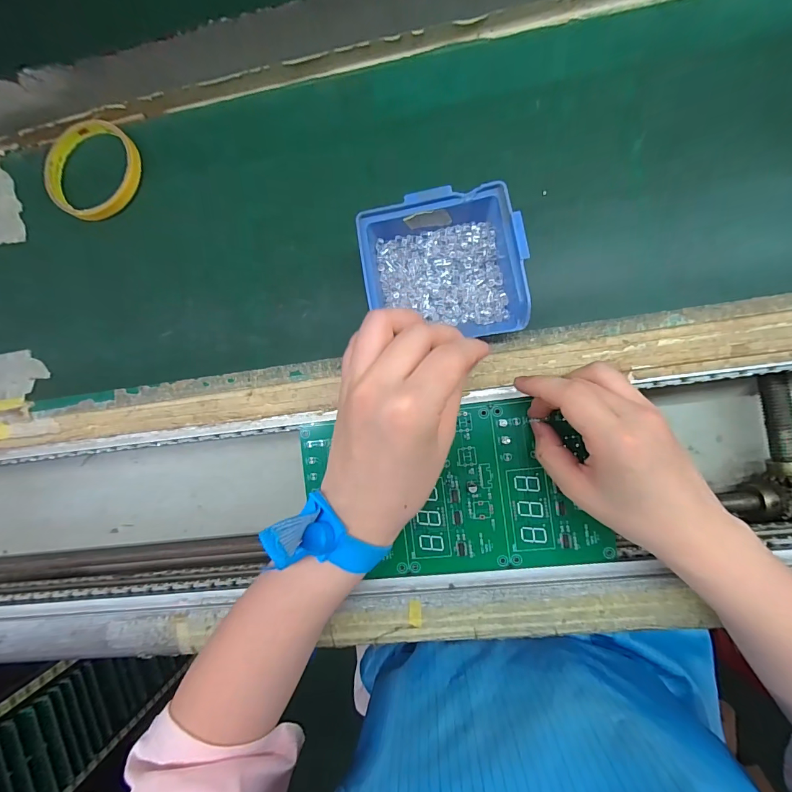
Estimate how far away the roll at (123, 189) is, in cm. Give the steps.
Edges: (92, 119), (92, 221)
Real size ~ 9.0 cm
Apparent size = 221 - 119 = 102 px
Focal length ~ 380 px
Depth = focal length * real size / apparent size = 380 * 9.0 / 102 = 33.5 cm
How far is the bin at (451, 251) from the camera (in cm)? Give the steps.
Edges: (359, 257), (529, 257)
Real size ~ 12.0 cm
Apparent size = 529 - 359 = 170 px
Depth = focal length * real size / apparent size = 380 * 12.0 / 170 = 26.8 cm
